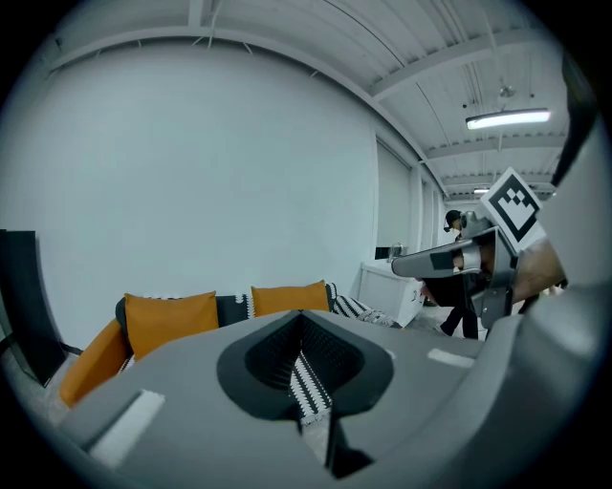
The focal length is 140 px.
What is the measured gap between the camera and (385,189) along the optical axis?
189.6 centimetres

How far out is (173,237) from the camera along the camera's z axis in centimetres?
64.1

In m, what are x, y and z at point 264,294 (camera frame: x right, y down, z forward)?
(-0.226, 0.290, 0.793)

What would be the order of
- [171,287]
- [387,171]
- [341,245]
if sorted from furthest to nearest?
[387,171], [341,245], [171,287]

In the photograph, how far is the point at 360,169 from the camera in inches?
53.01

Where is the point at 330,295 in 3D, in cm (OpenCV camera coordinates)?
(21.5, 41.4, 111.8)

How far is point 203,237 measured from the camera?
28.57 inches

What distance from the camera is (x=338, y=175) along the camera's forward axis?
3.896ft

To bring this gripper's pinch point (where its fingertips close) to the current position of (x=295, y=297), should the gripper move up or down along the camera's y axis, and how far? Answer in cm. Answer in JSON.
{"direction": "down", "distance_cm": 27.6}

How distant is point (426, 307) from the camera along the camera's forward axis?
1.84 m

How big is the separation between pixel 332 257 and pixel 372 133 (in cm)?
166.0

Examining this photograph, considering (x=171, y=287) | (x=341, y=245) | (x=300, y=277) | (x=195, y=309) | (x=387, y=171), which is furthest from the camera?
(x=387, y=171)

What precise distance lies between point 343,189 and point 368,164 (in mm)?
565

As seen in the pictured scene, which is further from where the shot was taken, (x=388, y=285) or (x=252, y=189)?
(x=388, y=285)

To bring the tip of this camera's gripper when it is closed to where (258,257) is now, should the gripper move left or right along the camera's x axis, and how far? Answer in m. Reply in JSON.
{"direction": "left", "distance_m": 0.294}

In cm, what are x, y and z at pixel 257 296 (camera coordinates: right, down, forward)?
(-26.0, 29.7, 77.4)

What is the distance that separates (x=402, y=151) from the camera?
2.00m

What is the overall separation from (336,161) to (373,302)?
1.37 metres

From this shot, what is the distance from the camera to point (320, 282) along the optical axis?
1.02m

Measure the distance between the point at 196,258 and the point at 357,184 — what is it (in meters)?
1.45

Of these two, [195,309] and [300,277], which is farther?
[300,277]

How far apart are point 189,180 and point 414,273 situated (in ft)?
3.34

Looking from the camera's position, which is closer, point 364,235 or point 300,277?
point 300,277

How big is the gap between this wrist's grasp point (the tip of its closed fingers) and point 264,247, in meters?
0.84

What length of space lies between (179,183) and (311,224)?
0.90m

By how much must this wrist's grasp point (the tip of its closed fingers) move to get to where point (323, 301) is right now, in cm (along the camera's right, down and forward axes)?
(12.7, 33.1, 82.1)

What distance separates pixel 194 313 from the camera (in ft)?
1.73
